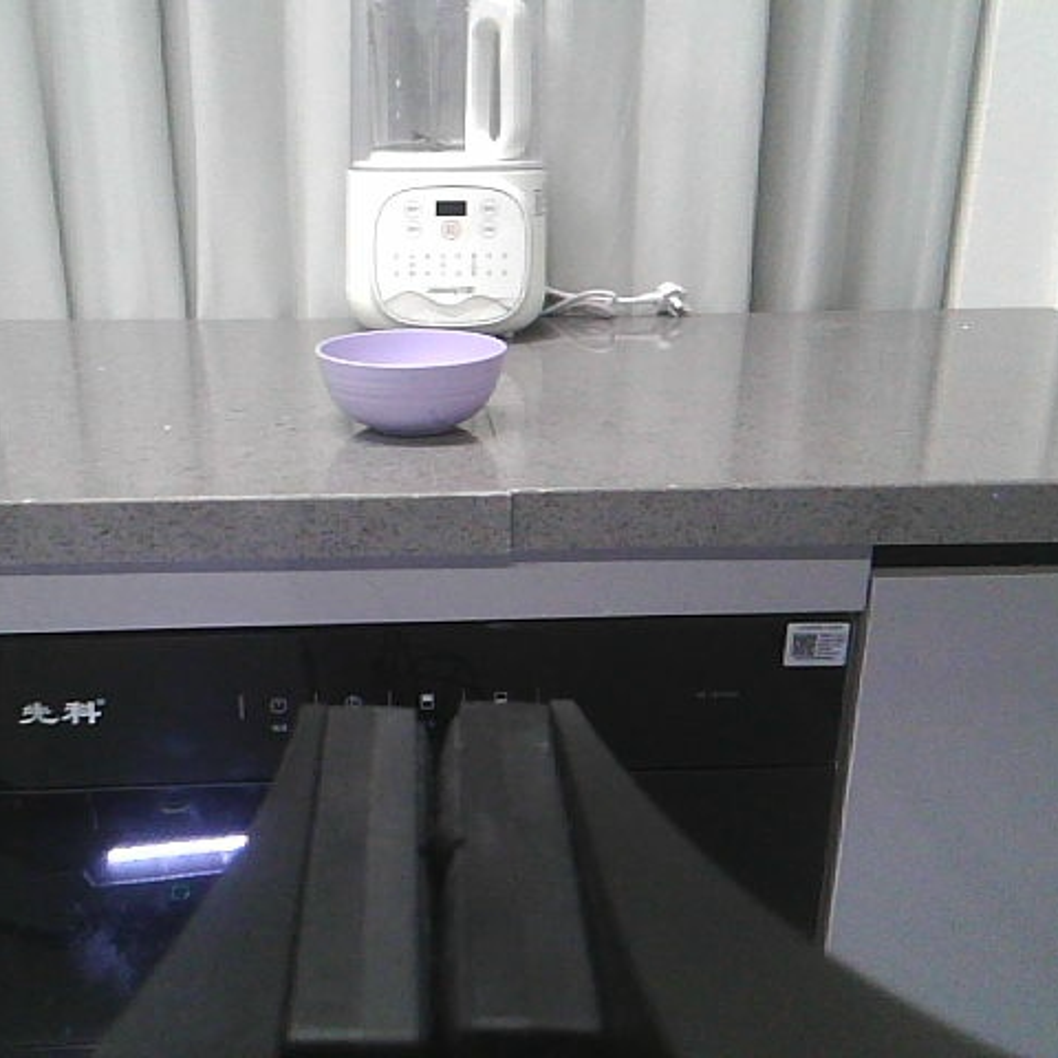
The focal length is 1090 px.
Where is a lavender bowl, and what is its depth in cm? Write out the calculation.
Location: (408, 384)
Edges: (325, 382), (497, 382)
Size in the image = 497 - 325 = 172 px
Actual size: about 11.7 cm
Distance from the camera = focal length * actual size / size in the image = 1090 * 11.7 / 172 = 74.1 cm
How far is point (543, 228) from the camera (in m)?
1.07
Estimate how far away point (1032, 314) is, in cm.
123.6
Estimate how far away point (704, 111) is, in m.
1.20
